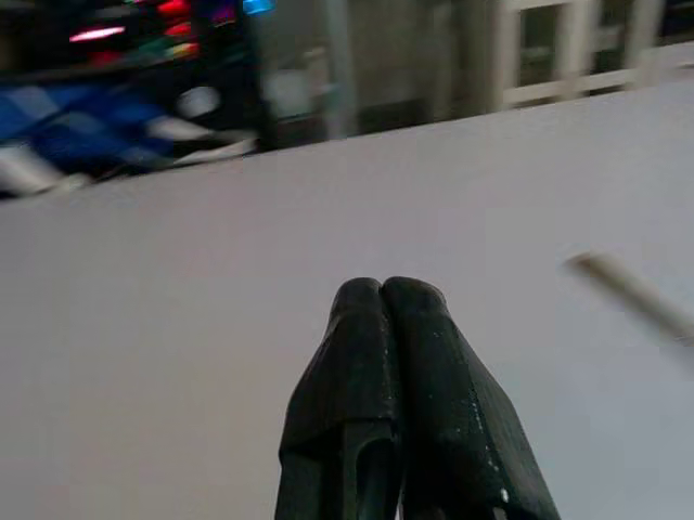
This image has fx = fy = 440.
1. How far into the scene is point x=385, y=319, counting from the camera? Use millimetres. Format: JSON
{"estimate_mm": 77}
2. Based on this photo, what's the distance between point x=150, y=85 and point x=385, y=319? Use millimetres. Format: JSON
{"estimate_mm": 899}
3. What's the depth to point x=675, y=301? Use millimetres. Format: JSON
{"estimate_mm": 246}
